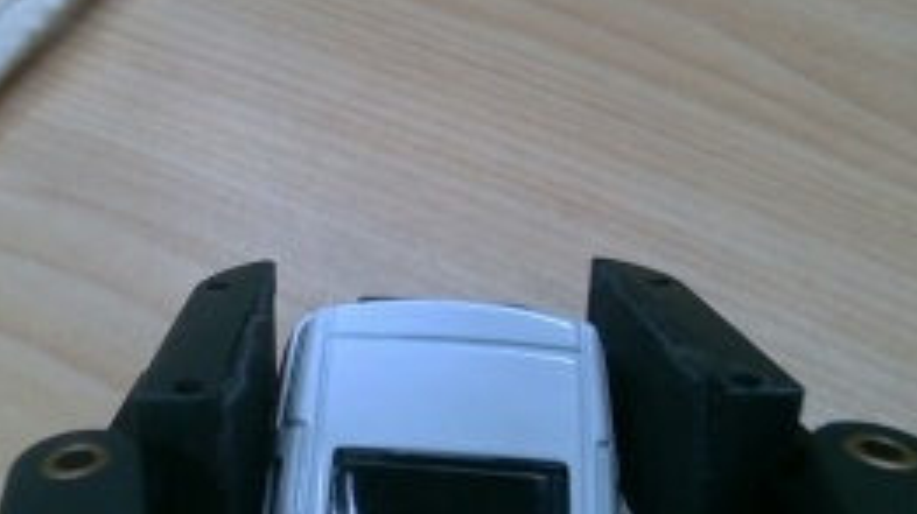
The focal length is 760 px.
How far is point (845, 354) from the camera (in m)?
0.119
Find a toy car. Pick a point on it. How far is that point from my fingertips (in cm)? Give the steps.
Where the fingertips would meet: pixel (430, 309), depth ≈ 11.2 cm
Toy car: pixel (442, 505), depth ≈ 6.6 cm
Forward = object depth - fingertip depth = 6.6 - 11.2 = -4.6 cm
Right of the fingertips ≈ -0.2 cm
Down from the fingertips ≈ 1.4 cm
Straight-line distance = √(forward² + right² + down²) = √((-4.6)² + (-0.2)² + 1.4²) = 4.8 cm
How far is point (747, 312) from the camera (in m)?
0.123
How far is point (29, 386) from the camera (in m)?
0.118
